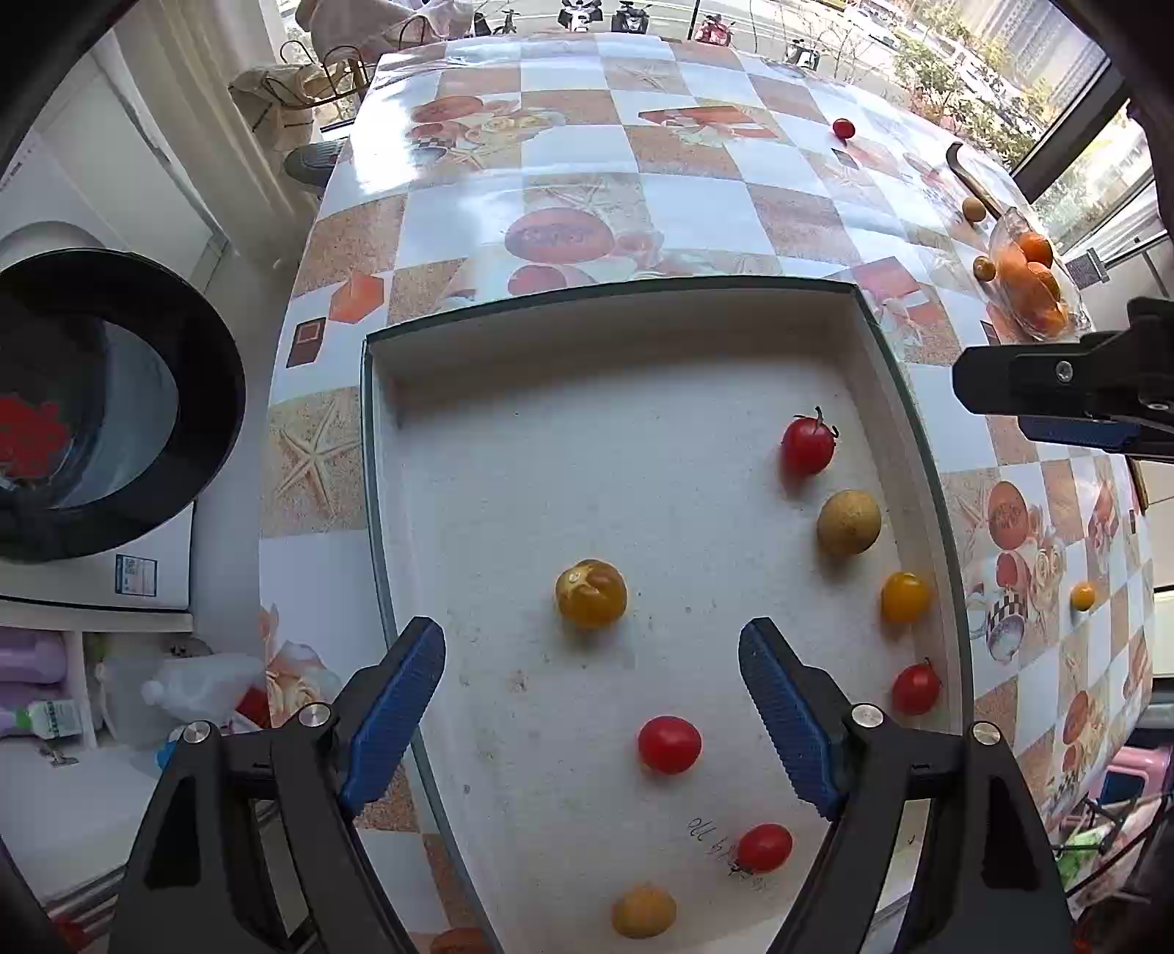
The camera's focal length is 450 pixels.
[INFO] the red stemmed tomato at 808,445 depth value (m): 0.161
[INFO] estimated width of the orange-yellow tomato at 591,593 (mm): 23
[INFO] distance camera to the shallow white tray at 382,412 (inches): 6.0
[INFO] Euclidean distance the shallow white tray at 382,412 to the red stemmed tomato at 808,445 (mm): 162
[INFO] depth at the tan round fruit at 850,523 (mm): 150
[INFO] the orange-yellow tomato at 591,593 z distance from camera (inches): 5.6
